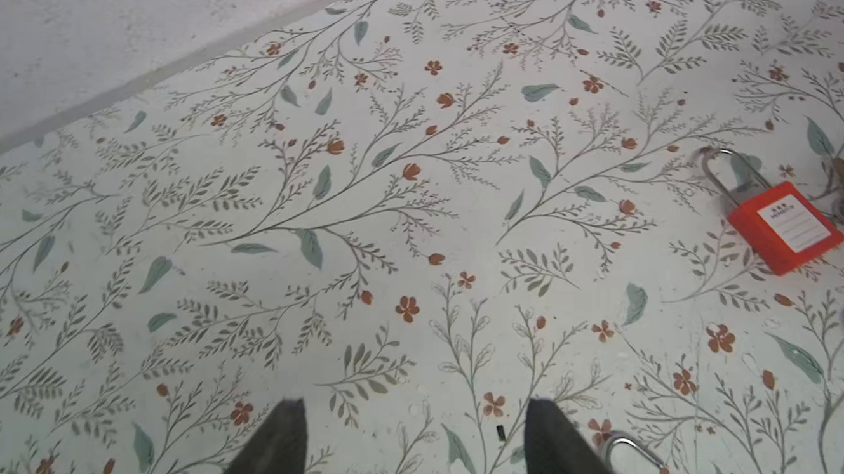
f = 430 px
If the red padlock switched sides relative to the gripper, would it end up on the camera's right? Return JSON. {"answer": "no"}
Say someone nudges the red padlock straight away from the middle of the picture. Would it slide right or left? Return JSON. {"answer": "right"}
